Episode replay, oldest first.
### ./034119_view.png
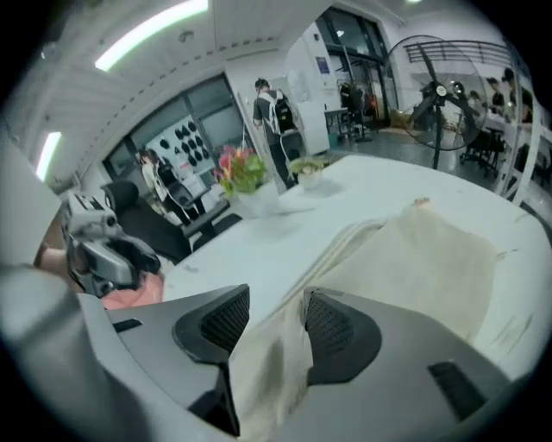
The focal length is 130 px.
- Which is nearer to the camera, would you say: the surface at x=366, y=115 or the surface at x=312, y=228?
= surface at x=312, y=228
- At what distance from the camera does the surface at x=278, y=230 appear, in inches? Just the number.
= 9.5
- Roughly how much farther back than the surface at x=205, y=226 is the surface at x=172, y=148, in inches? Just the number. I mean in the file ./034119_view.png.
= 65.4
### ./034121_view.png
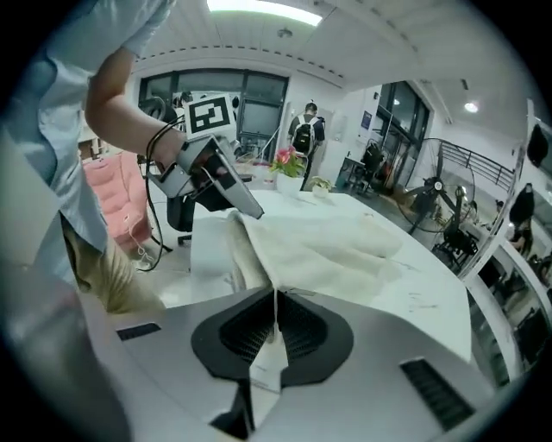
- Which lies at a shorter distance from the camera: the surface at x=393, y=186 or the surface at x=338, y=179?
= surface at x=338, y=179
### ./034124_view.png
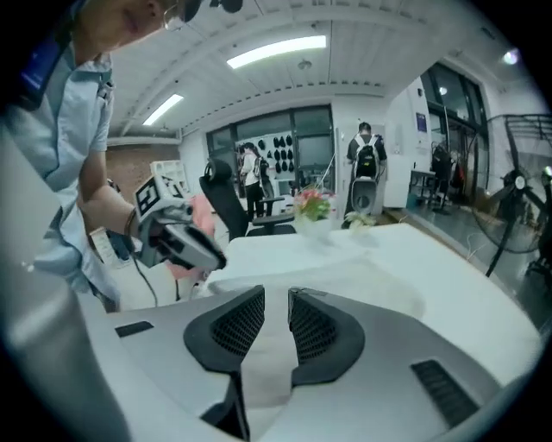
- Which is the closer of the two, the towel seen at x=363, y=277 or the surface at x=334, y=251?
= towel seen at x=363, y=277
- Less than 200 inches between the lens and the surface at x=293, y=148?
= Yes.
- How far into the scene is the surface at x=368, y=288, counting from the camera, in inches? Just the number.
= 8.1
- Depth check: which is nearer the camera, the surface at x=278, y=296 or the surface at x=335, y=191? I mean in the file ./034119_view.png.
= surface at x=278, y=296
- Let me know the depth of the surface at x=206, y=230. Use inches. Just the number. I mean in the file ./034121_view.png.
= 8.5
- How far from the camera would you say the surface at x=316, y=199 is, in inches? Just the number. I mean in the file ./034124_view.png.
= 13.9
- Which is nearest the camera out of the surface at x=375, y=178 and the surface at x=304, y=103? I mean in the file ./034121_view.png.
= surface at x=304, y=103
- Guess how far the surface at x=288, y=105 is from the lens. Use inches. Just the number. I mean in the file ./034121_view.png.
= 77.9
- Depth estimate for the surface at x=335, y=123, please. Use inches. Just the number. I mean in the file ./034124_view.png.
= 86.5
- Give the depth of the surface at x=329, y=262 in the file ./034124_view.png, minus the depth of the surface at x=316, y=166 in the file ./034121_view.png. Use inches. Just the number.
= -90.4
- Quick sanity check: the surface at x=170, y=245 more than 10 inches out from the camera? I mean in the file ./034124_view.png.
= No.
